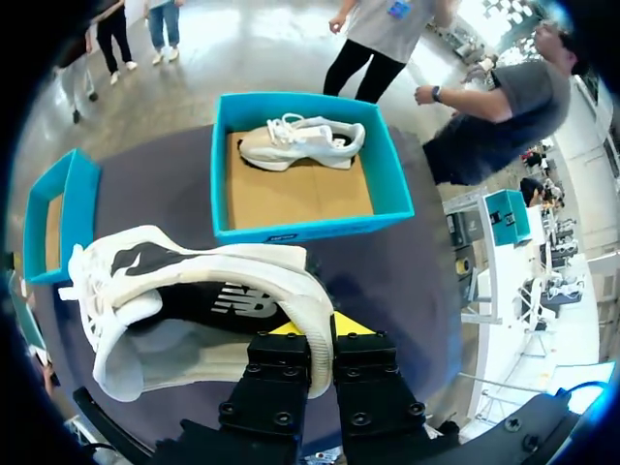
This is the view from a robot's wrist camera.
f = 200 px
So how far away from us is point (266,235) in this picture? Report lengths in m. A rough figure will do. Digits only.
0.33
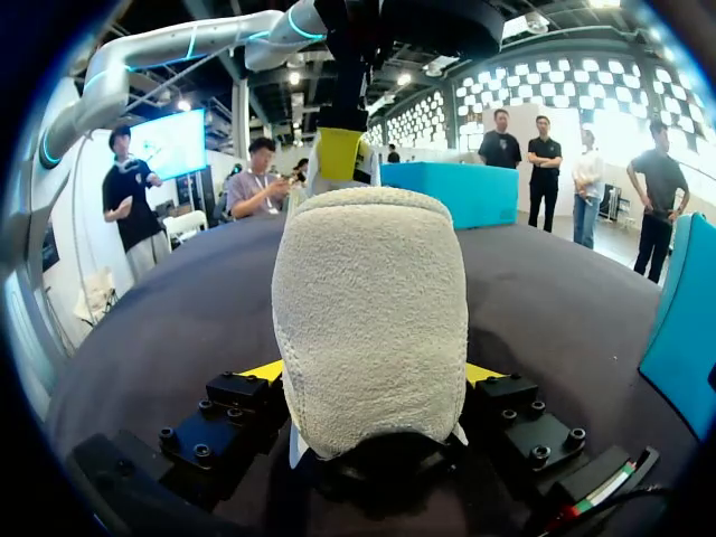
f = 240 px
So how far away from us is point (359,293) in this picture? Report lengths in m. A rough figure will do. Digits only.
0.06
